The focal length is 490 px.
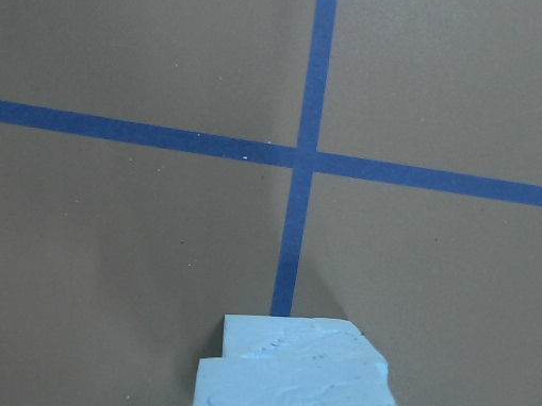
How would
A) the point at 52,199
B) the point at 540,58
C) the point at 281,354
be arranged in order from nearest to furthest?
the point at 281,354
the point at 52,199
the point at 540,58

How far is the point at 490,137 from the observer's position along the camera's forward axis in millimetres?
248

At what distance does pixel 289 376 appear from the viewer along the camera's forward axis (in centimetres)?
15.8

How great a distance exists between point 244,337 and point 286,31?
141 mm

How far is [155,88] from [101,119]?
0.029 m

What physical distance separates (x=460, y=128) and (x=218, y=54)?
0.123m

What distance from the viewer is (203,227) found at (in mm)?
234

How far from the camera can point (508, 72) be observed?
0.809 ft

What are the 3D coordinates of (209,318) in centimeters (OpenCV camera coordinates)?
(-3.0, 5.6, 23.8)

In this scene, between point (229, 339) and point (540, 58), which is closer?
point (229, 339)

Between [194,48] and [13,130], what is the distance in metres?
0.091

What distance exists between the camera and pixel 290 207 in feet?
0.782

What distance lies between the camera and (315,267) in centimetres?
24.2

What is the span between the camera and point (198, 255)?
9.25 inches

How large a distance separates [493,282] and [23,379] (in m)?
0.233

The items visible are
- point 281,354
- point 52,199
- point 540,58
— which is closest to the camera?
point 281,354

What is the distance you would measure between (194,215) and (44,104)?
85mm

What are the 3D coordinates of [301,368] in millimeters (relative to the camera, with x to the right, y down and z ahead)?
(10, 54, 163)

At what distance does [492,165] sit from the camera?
0.249 meters

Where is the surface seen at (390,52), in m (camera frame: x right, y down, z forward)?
(0.057, -0.073, 0.239)

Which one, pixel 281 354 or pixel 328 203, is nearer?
pixel 281 354

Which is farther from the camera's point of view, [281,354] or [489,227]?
[489,227]

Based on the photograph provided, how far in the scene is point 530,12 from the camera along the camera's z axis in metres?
0.246
